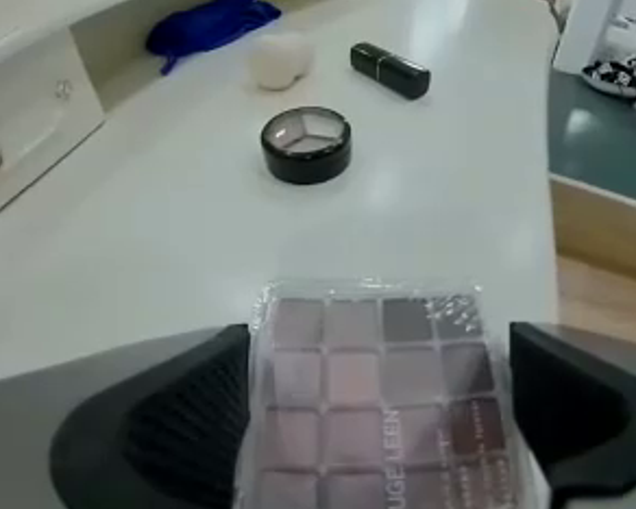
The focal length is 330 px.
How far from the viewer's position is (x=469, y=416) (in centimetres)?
8.7

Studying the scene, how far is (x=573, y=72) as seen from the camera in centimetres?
169.0

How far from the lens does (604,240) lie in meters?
0.24

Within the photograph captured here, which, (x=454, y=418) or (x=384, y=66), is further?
(x=384, y=66)

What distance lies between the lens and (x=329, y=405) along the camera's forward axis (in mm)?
94

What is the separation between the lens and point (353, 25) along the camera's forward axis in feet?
1.02

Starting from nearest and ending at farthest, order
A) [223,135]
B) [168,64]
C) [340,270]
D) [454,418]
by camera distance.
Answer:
[454,418] → [340,270] → [223,135] → [168,64]

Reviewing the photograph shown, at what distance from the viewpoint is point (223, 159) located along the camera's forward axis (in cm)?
18.8

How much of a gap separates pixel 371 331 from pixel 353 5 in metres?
0.45

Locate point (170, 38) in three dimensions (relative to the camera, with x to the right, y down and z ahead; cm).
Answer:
(-15.9, -20.8, 27.9)

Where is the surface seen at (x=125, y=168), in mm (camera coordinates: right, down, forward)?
(-121, -48, 191)

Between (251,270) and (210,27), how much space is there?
0.948 feet

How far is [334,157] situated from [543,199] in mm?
115

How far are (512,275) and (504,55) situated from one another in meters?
0.26

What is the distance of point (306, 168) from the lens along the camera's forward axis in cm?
16.2

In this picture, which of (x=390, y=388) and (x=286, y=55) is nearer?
(x=390, y=388)

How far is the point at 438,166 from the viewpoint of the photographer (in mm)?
169

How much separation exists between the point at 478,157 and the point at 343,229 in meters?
0.09

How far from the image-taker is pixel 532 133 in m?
0.18

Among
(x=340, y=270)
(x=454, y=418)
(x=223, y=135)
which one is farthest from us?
(x=223, y=135)

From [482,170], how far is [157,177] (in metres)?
0.19

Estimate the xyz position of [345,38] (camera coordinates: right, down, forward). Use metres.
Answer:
(0.022, -0.220, 0.288)

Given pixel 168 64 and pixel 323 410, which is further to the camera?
pixel 168 64
